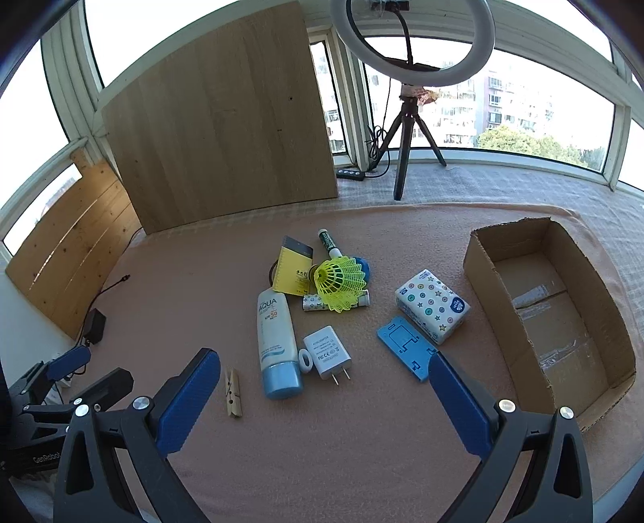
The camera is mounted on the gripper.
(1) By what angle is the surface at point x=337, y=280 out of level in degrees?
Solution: 71
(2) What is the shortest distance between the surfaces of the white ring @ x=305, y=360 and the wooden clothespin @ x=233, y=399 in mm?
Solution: 80
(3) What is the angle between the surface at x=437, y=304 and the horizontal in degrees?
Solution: 3
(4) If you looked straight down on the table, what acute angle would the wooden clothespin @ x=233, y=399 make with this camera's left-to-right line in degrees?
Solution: 77
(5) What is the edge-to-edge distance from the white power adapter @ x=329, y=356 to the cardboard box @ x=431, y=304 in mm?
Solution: 75
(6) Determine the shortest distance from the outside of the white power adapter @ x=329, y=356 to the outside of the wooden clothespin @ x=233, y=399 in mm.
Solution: 92
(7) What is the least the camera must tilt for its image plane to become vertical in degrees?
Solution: 45
